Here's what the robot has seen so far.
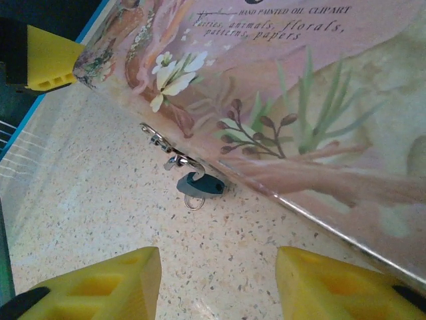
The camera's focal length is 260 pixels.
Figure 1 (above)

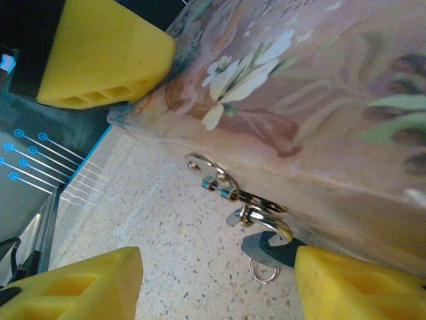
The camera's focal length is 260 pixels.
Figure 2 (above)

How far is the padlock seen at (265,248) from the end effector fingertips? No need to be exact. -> 2 centimetres
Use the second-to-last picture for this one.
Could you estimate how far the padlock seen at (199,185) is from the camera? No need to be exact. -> 16 centimetres
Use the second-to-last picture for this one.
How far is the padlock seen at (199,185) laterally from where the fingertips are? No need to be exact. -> 1 centimetre left
